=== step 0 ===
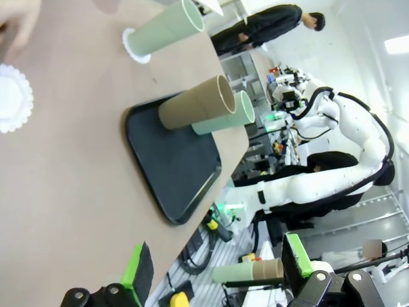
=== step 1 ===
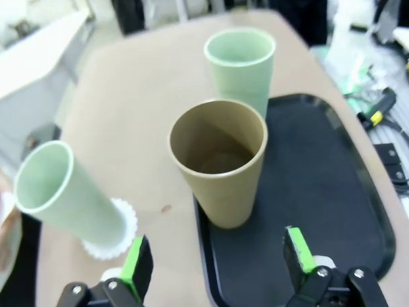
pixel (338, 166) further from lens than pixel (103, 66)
No
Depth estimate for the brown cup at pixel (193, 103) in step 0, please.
Approx. 49.3 centimeters
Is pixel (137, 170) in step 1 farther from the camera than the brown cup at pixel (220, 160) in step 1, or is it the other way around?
Pixel (137, 170) in step 1
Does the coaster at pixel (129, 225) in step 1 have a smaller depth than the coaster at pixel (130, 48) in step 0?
Yes
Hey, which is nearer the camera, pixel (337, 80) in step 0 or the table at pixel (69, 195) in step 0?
The table at pixel (69, 195) in step 0
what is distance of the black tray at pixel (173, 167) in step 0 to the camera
Approx. 54.2 centimeters
